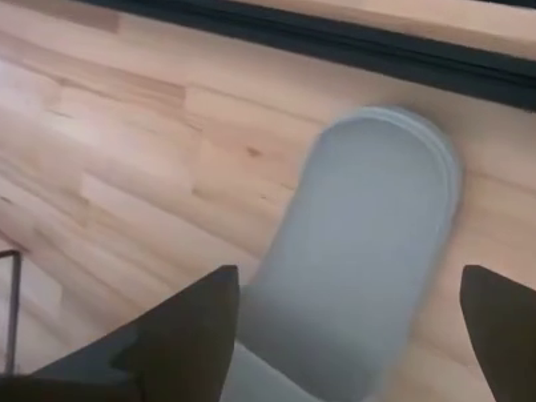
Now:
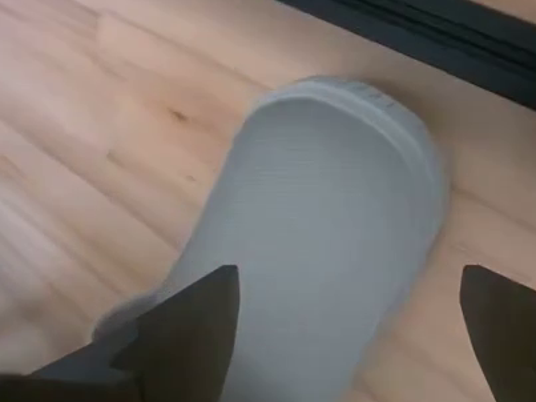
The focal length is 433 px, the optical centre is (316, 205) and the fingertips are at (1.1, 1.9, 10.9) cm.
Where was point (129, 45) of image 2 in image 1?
[210, 107]
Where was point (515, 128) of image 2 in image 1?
[517, 127]
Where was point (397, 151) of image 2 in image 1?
[428, 149]
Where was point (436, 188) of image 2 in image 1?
[455, 174]
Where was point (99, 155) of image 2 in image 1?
[185, 193]
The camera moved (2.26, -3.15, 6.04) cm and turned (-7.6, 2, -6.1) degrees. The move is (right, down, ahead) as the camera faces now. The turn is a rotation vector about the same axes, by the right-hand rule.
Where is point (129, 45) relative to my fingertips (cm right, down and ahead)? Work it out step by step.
Match in image 1: (210, 107)
Lens distortion: small
With the camera's turn undone = (210, 107) rotated by (7.6, -2, 6.1) degrees = (204, 31)
Disparity in x = 204 - 129 = 75 px
Pixels from centre = 204 - 316 = -112 px
Depth = (focal length × move right - pixels from centre × move ahead) / disparity = (433 × 2.26 - (-112) × 6.04) / 75 = (978.58 - (-676.48)) / 75 = 1655.06 / 75 = 22.1 cm
Right of the camera ≈ -9.7 cm
Down from the camera ≈ -8.2 cm
Offset = (right, down, depth) - fingertips = (-9.7, -8.2, 22.1) - (1.1, 1.9, 10.9) = (-10.8, -10.1, 11.2) cm
Between the fingers? no
